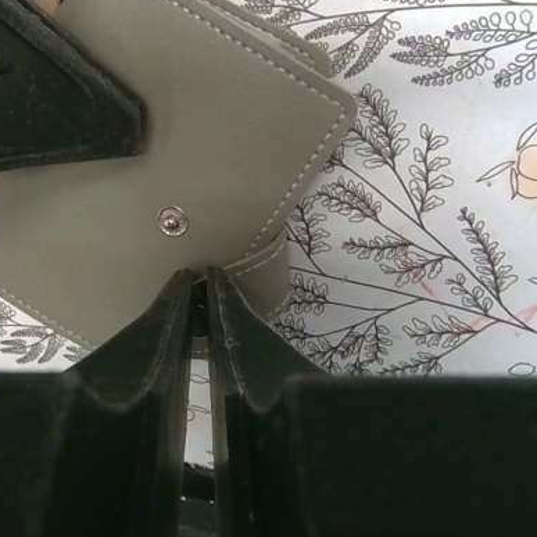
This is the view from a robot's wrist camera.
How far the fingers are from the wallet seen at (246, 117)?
Looks like 0.047 m.
